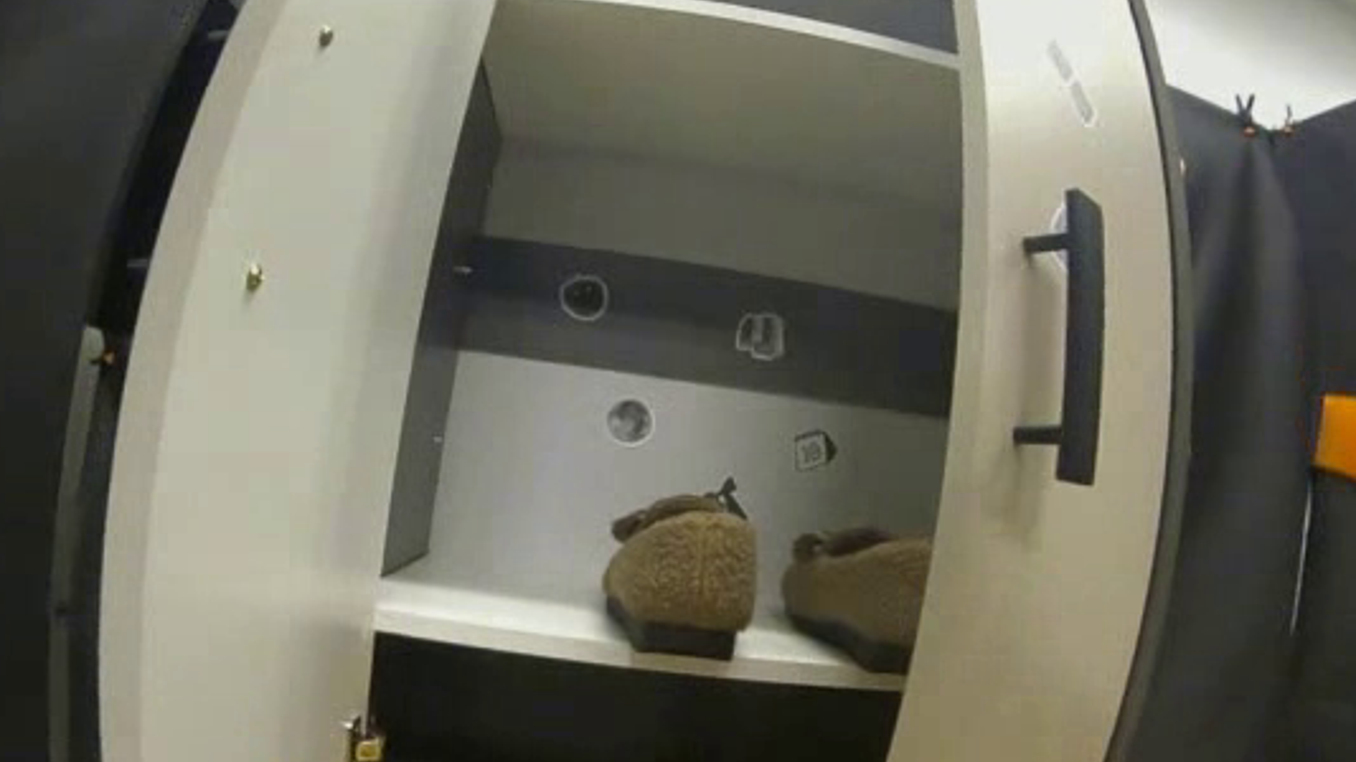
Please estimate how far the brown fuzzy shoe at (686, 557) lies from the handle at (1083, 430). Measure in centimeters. 20.0 centimeters.
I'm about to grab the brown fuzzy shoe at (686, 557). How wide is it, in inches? 3.0 inches.
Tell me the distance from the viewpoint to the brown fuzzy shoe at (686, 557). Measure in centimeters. 39.7 centimeters.
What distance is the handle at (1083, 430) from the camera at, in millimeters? 309 millimeters.
